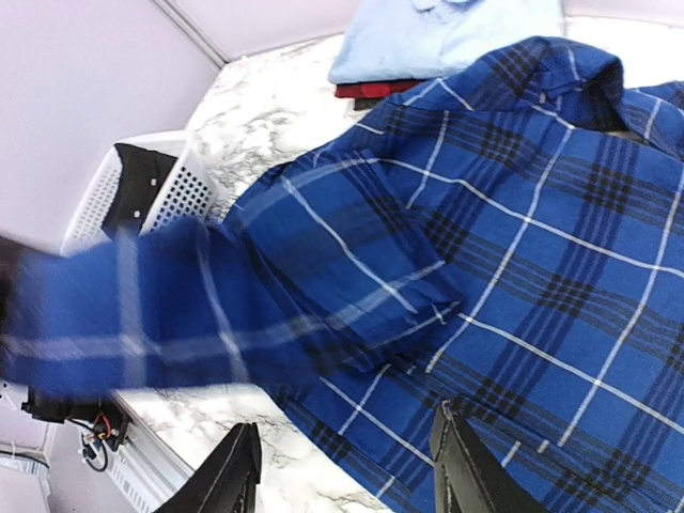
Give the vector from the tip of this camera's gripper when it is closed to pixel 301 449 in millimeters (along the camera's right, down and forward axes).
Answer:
(-31, 135, 224)

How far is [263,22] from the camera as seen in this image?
2.121 feet

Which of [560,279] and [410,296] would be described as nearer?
[410,296]

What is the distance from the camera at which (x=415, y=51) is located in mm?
345

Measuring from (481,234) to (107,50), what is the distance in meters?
0.778

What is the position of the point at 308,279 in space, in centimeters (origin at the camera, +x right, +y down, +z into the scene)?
(-1.7, 1.7, 24.5)

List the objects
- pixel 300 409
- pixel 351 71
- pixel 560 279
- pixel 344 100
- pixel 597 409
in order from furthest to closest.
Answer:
pixel 344 100, pixel 351 71, pixel 300 409, pixel 560 279, pixel 597 409

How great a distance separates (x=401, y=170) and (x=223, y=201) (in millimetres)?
279

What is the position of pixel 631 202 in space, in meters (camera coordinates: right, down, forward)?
(0.249, -0.043, 0.237)

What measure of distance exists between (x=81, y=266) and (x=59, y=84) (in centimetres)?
67.2

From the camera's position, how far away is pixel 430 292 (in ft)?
0.835

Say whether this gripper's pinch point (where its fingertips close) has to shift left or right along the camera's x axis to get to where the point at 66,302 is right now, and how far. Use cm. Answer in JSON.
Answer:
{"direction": "left", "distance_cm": 11.4}

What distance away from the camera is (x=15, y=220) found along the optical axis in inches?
20.32

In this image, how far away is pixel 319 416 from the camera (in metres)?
0.306

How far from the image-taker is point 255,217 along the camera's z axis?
0.259 metres

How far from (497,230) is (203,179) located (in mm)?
391

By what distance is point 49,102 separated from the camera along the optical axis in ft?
1.715

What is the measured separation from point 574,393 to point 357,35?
0.459 meters

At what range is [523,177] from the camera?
30.8 cm

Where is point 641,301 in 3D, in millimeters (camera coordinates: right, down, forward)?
(235, 36, 210)

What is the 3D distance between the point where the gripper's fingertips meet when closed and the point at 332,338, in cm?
14.2

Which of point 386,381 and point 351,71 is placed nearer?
point 386,381

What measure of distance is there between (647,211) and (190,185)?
0.525 m

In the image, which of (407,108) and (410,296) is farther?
(407,108)

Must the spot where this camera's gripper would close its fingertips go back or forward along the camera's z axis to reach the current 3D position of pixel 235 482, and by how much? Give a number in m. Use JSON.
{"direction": "back", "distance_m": 0.019}

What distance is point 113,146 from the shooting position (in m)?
0.637

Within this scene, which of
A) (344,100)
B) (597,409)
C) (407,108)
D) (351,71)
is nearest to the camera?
(597,409)
